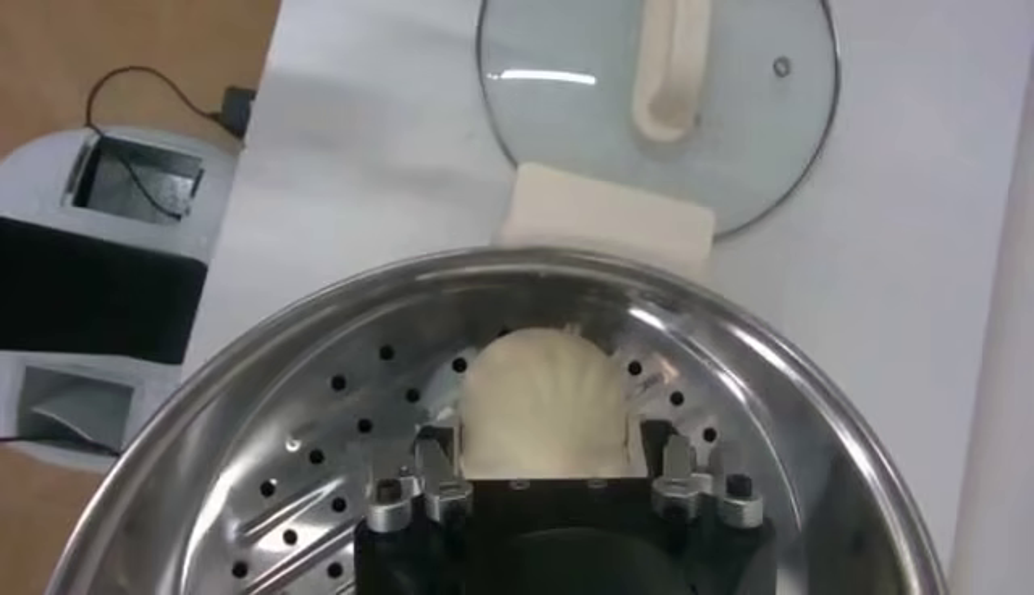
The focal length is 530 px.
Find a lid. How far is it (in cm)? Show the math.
Position in the image: (731, 71)
Endpoints: (490, 117), (832, 117)
Size in the image = 832 - 490 = 342 px
True size: about 26.7 cm
Depth = focal length * true size / size in the image = 530 * 26.7 / 342 = 41.4 cm
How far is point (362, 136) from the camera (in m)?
0.396
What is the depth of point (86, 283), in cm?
69.9
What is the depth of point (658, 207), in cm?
19.9
